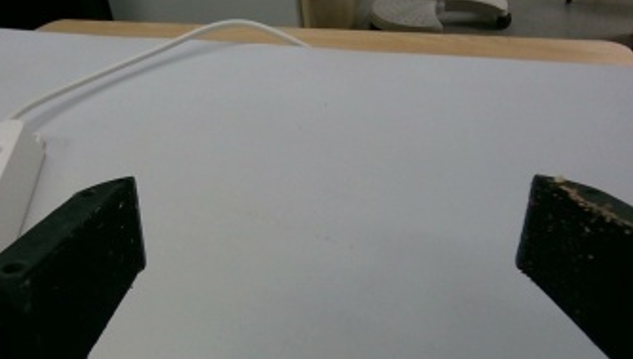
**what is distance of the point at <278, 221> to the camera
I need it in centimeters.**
24.2 cm

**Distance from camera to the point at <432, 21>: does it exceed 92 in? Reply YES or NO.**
NO

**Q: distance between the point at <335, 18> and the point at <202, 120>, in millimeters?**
1561 mm

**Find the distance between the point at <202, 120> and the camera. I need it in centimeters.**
33.5 cm

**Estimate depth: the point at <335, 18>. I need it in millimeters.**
1751 mm

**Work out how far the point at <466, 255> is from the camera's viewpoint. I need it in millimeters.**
214 mm

